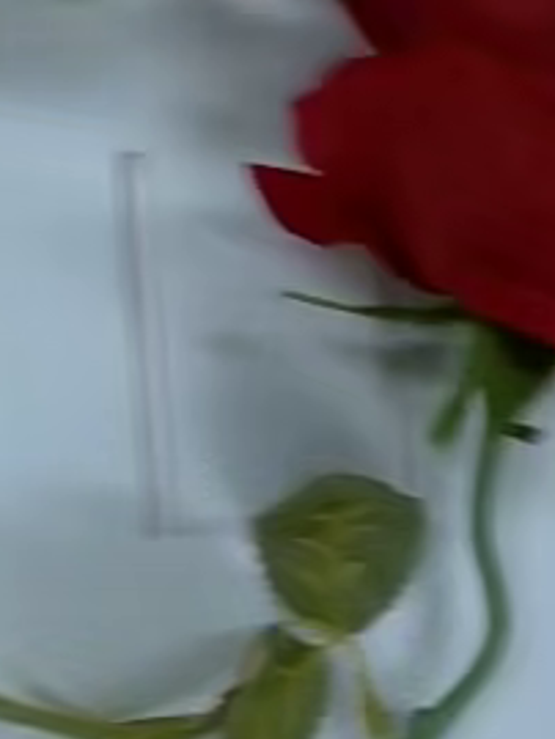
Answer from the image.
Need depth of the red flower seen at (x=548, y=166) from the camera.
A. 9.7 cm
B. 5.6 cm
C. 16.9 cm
C. 16.9 cm
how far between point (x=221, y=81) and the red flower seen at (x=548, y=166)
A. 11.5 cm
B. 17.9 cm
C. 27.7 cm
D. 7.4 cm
D. 7.4 cm
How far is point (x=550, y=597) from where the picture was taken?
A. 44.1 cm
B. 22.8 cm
B. 22.8 cm
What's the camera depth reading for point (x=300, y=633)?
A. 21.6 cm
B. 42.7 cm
A. 21.6 cm
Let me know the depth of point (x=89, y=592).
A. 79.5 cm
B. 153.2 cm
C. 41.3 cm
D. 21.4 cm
D. 21.4 cm
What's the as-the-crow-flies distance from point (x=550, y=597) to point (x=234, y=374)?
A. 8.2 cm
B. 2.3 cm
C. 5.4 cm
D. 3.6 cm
A. 8.2 cm
